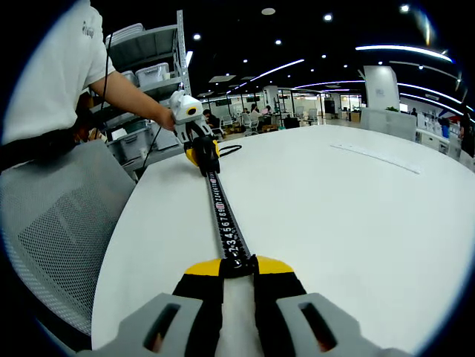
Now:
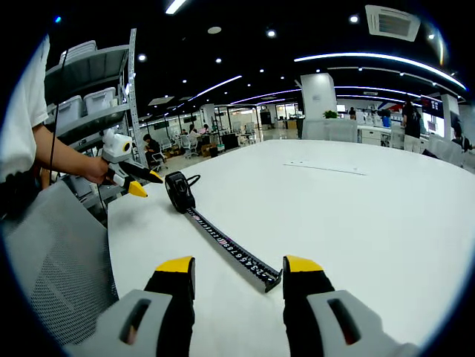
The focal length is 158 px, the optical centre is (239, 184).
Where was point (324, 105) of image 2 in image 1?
[387, 102]
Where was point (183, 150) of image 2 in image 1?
[244, 128]
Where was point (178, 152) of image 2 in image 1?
[238, 130]
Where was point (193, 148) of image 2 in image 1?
[254, 127]
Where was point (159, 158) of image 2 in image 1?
[218, 133]
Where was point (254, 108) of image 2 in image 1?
[319, 95]
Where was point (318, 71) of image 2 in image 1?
[380, 63]
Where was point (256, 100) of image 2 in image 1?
[320, 87]
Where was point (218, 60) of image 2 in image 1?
[278, 42]
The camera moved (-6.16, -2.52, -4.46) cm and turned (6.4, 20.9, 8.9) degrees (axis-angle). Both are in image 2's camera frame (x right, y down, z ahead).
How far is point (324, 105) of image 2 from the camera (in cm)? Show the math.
Same point in image 1: (387, 102)
Lens distortion: too large to triangulate
Depth by eye ~ 410.7 cm
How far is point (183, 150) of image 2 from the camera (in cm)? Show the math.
Same point in image 1: (244, 128)
Lens distortion: small
With the camera's turn undone = (244, 128) rotated by (-6.4, -20.9, -8.9) degrees = (177, 149)
Parallax in x = 177 - 183 = -6 px, too small to triangulate
Depth by eye ~ 521.9 cm
